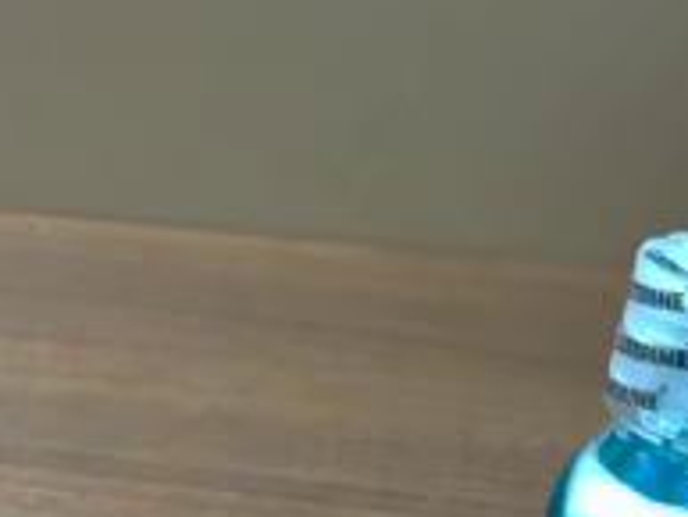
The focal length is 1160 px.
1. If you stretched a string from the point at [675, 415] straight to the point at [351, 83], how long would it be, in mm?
around 404 millimeters
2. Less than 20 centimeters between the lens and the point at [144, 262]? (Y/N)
N
